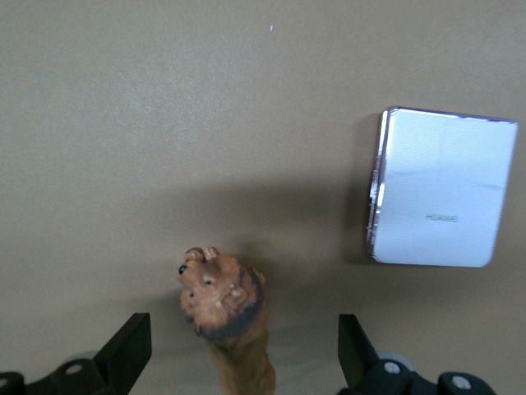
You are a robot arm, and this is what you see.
In the wrist view, how should the gripper be shifted to sit in line with the lion statue at (227, 312), in inches? Number only. Use signs: + is right and down. [-0.2, -0.9]
